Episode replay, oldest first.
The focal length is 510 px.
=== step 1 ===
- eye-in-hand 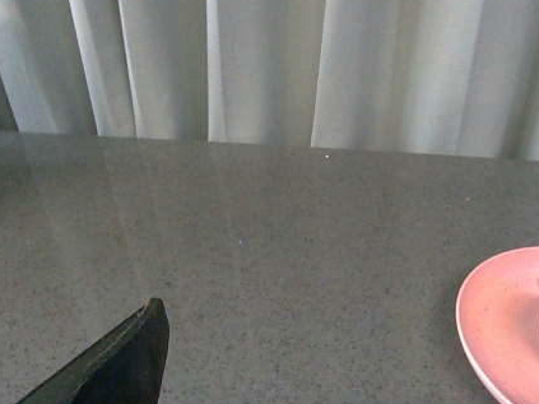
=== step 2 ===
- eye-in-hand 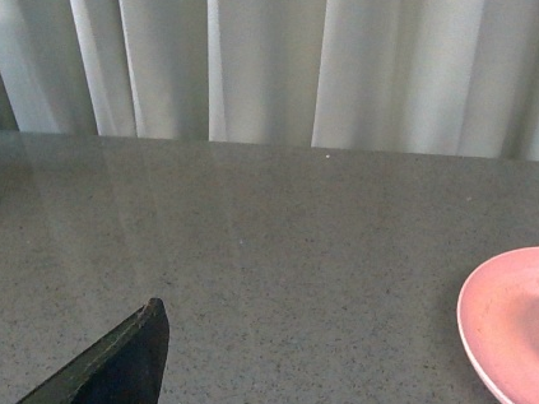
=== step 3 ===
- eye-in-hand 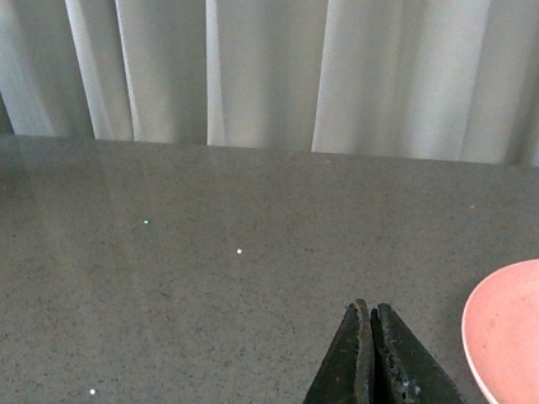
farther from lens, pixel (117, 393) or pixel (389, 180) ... pixel (389, 180)
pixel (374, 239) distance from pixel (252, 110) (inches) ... 11
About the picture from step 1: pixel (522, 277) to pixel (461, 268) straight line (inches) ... 2
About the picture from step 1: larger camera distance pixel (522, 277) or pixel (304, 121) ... pixel (304, 121)
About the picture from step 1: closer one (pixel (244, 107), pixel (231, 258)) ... pixel (231, 258)
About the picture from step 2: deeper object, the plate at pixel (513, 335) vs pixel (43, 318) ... pixel (43, 318)
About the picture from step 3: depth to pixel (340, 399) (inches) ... 3
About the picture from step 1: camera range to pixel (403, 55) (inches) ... 26
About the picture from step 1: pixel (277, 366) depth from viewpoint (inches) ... 15
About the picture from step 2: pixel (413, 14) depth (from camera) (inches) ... 25
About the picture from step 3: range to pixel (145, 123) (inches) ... 30
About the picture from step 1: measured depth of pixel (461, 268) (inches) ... 19
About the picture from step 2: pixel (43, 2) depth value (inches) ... 28
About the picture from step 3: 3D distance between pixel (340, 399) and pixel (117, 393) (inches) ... 14
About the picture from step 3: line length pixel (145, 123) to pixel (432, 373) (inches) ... 28
